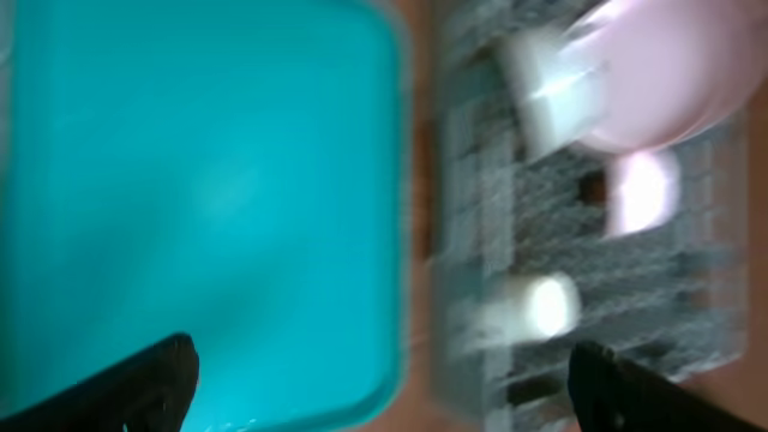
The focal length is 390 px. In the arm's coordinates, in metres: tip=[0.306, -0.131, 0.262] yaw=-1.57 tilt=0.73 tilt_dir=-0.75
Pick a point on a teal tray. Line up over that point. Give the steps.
Teal tray: at (204, 220)
Going straight down, the gripper lands at: (216, 269)
Gap right in the image ≈ -0.010 m
Gap up in the image ≈ 0.041 m
Image right, in the arm's axes = (cos(yaw), sin(yaw)) = (cos(-1.57), sin(-1.57)) = (0.001, -1.000)
Image up, in the arm's axes = (-sin(yaw), cos(yaw)) = (1.000, 0.001)
Move = gap right × image right + gap up × image up = -0.010 × (0.001, -1.000) + 0.041 × (1.000, 0.001) = (0.041, 0.010) m
Goal = tip + move = (0.306, -0.131) + (0.041, 0.010) = (0.347, -0.121) m
Length of the move = √(0.041² + 0.010²) = 0.042 m
Lined up to begin with (within 0.02 m)? 0.042 ≥ 0.02, so no
